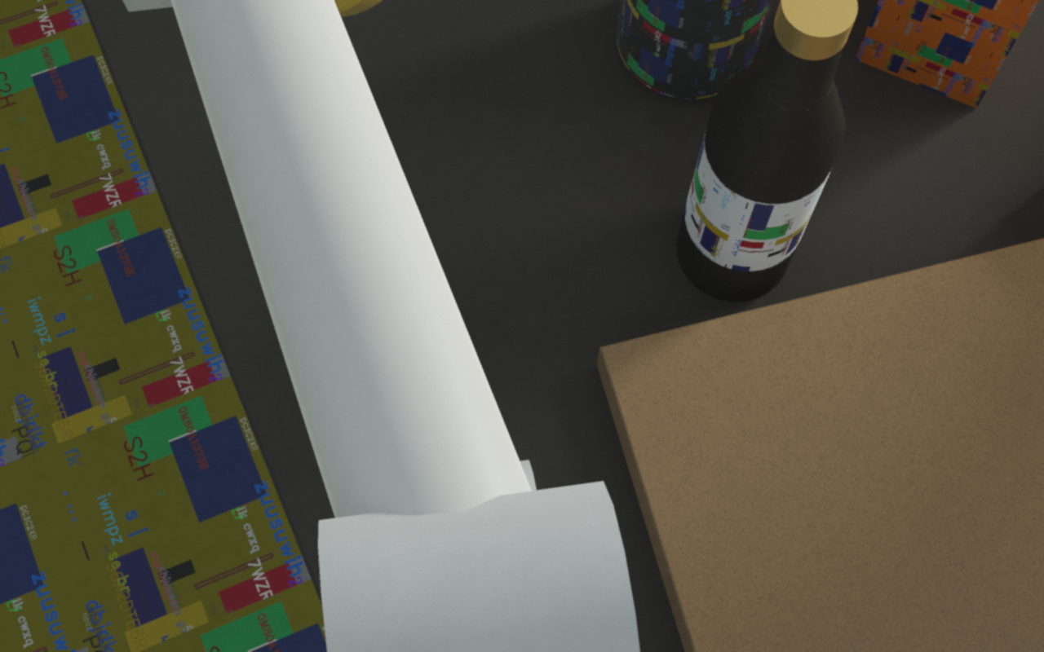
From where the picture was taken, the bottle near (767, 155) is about 68.5 centimetres away.
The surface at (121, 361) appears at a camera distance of 157.1 centimetres.
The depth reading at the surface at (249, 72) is 45.7 centimetres.
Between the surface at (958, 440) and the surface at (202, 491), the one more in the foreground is the surface at (958, 440).
